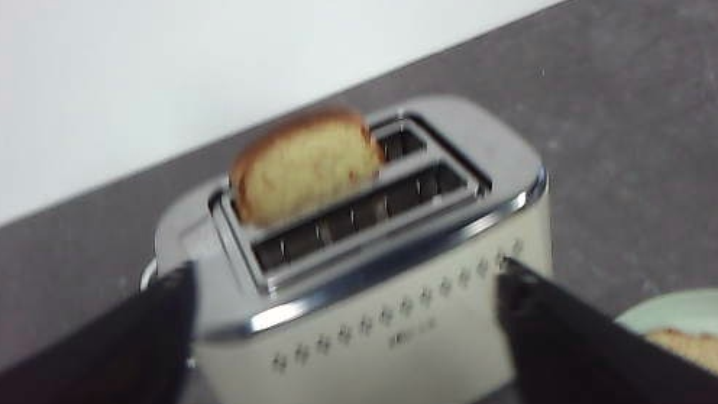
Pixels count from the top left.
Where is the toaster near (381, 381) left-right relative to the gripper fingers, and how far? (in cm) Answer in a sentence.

Laterally, the toaster near (381, 381) lies away from the gripper tips by 2.1 cm right.

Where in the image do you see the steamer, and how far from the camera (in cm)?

I can't see the steamer here.

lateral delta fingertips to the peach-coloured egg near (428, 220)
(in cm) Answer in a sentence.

I can't spot any peach-coloured egg.

